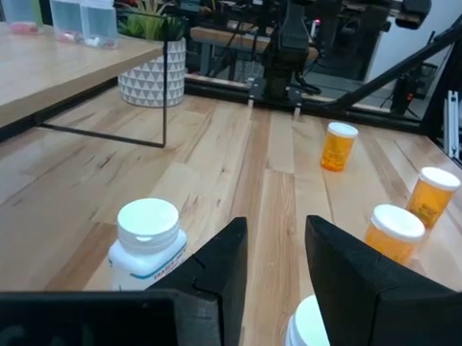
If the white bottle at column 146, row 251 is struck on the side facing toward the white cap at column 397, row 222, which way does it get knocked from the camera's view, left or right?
Left

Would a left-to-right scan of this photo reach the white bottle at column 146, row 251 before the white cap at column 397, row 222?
Yes

